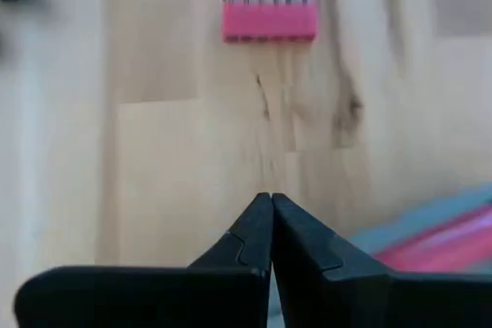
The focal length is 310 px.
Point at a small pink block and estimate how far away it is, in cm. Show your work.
Pixel: (256, 22)
Opposite edges: (223, 22), (317, 22)
Size in pixels = 317 - 223 = 94 px
Real size ≈ 4.9 cm
Depth = focal length × real size / size in pixels = 310 × 4.9 / 94 = 16.2 cm
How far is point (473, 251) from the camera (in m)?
0.128
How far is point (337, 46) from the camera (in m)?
0.163
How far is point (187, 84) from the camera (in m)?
0.163
